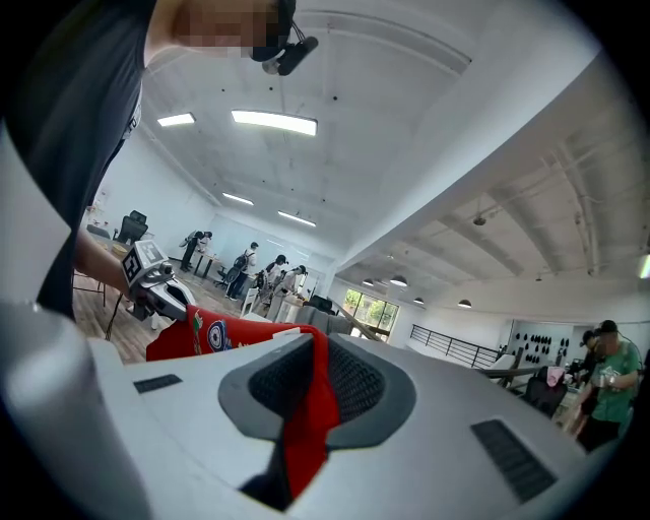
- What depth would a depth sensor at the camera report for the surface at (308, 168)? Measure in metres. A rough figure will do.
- The surface at (308, 168) sits about 3.5m away.
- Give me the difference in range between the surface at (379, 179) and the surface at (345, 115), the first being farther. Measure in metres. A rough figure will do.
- Roughly 1.1m farther from the camera.
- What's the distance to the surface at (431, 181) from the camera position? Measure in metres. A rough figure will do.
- Roughly 1.2m from the viewpoint.
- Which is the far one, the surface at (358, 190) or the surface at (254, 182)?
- The farther one is the surface at (254, 182).
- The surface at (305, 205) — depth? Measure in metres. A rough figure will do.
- Estimated at 5.2m.
